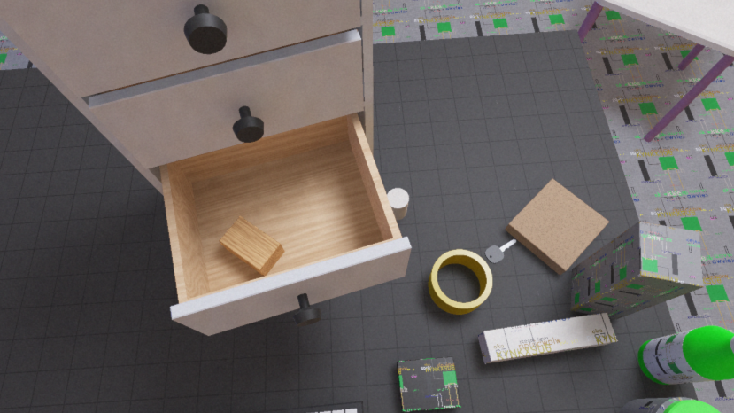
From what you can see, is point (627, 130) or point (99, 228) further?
point (627, 130)

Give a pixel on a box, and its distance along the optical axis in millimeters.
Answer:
[428, 384], 662 millimeters

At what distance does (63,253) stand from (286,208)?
49.2cm

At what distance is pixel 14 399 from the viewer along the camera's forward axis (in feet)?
2.24

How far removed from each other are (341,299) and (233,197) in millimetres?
274

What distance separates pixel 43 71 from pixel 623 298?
0.69 metres

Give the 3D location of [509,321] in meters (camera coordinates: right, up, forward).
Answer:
(0.224, -0.180, 0.722)

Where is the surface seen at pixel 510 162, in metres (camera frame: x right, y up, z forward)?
(0.260, 0.080, 0.838)

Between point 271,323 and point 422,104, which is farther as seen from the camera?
point 422,104

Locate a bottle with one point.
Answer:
(696,355)

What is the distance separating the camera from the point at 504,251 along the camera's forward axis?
0.77m

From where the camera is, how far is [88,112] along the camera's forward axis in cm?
37.4

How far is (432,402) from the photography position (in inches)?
25.66

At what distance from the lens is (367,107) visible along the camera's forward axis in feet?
1.60

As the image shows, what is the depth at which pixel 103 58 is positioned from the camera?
320 millimetres

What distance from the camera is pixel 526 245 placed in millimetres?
765

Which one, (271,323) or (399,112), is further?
(399,112)

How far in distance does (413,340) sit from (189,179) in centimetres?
40.9

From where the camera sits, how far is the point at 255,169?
0.57 meters
